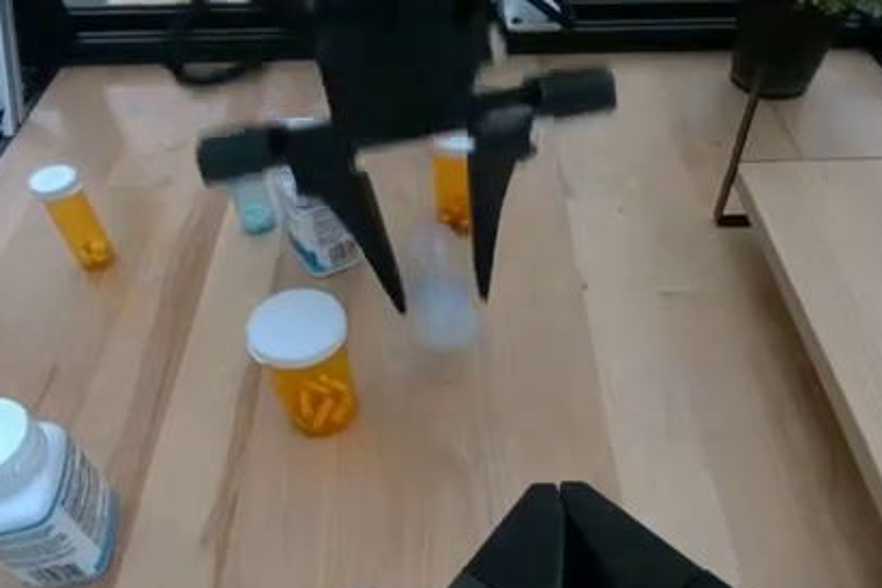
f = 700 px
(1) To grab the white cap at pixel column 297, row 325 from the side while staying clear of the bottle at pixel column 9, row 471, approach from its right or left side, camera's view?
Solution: right
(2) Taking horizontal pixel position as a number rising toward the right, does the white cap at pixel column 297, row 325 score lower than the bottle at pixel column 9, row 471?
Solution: no
